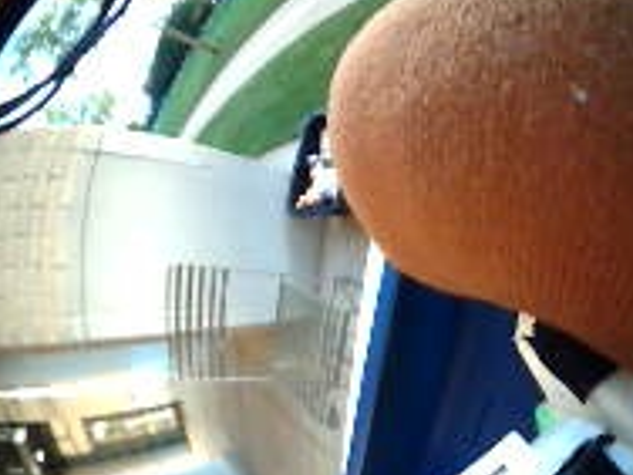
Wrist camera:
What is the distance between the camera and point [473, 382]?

14.4 centimeters

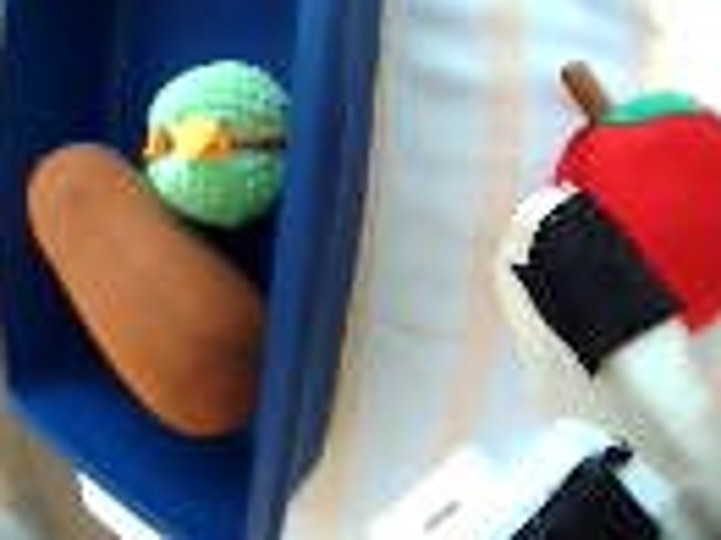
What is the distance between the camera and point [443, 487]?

22.2 centimeters

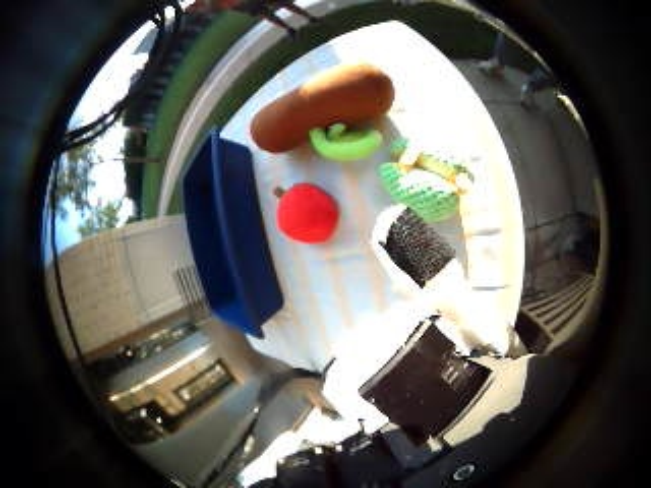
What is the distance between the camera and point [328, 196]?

19.0 centimeters

